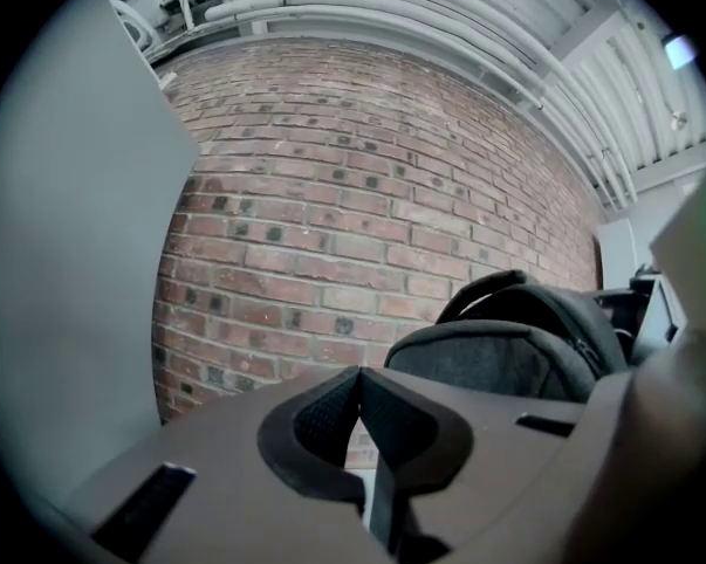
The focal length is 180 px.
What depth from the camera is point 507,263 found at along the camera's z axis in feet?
1.465

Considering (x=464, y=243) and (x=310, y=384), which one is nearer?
(x=310, y=384)

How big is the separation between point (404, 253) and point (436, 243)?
3.71 inches

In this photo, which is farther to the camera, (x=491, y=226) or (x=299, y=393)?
(x=491, y=226)

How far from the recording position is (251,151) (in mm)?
370

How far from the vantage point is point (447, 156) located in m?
0.447

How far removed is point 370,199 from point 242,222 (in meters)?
0.305

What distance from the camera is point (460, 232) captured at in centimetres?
42.9

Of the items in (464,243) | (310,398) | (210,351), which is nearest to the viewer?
(310,398)

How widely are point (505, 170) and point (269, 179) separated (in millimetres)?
824

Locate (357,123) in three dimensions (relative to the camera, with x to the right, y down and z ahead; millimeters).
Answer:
(12, -467, 414)

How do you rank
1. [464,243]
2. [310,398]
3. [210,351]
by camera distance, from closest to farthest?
[310,398]
[210,351]
[464,243]

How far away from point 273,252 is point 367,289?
0.727ft

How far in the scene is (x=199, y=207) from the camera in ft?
1.133

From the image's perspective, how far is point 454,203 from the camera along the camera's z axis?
434 mm

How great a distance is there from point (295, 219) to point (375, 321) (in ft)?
0.951

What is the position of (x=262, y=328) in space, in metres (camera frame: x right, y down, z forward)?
(-0.194, 0.100, 0.351)

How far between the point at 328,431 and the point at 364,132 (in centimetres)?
60.8

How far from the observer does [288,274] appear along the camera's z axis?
0.366 meters

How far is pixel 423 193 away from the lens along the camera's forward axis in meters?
0.422

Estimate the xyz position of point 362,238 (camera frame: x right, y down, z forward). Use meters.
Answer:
(0.021, -0.100, 0.392)

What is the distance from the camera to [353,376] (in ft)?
0.310

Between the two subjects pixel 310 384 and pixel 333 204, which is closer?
pixel 310 384
